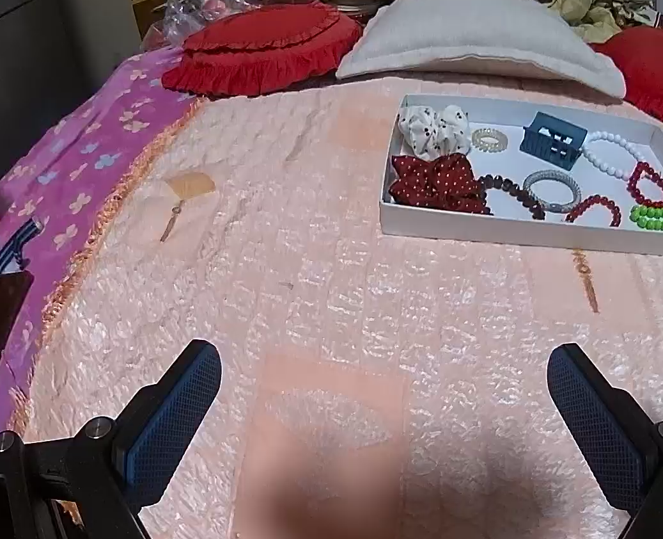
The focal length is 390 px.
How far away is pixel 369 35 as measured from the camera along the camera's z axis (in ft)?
1.70

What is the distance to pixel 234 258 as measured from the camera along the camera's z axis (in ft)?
1.08

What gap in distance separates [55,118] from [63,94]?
120 mm

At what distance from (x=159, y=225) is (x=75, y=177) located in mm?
246

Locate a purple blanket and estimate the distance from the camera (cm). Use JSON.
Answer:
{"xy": [68, 186], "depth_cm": 47.2}

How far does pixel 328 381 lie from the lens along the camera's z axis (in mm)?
247

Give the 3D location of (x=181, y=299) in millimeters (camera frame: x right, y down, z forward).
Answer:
(-123, 26, 306)

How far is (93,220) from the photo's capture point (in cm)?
40.2

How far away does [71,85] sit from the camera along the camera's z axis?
1.25 meters

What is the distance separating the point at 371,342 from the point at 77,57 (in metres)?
1.86

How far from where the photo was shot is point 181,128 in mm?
515

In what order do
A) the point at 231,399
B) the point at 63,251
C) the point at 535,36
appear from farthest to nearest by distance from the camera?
the point at 535,36 → the point at 63,251 → the point at 231,399

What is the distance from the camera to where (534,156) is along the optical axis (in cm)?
36.9

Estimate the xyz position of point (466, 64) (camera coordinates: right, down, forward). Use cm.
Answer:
(18.3, -28.6, 47.5)

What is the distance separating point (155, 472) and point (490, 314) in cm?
23.9

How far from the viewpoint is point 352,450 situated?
0.704 feet

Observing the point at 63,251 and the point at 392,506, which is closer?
the point at 392,506

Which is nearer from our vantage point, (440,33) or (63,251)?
(63,251)
